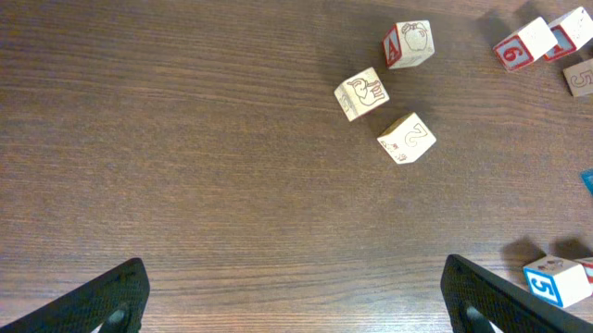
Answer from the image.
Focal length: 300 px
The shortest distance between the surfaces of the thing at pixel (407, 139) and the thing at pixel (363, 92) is 18 mm.
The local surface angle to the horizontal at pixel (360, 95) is 4°.
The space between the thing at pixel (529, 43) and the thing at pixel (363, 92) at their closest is 136 mm.
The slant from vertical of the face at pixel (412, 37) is 90°.
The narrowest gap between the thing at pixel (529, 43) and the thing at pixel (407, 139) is 121 mm.
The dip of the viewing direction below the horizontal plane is 82°.
